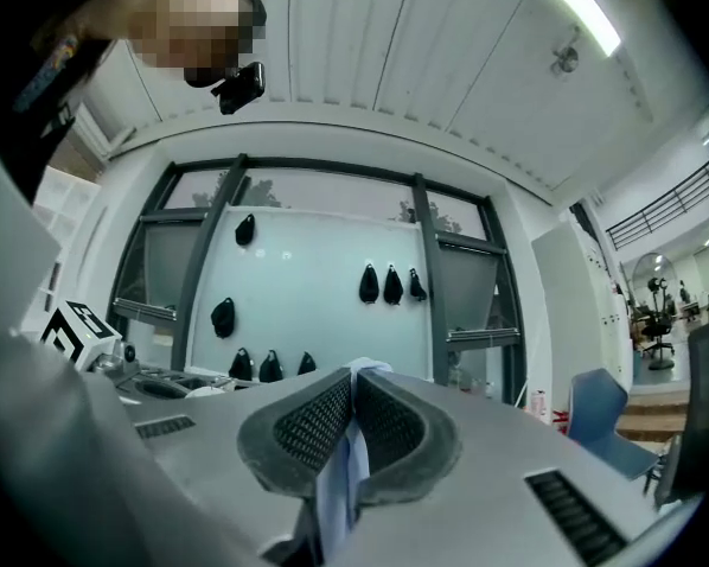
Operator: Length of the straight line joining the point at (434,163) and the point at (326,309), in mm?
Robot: 1611
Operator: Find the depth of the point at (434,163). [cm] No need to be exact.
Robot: 141
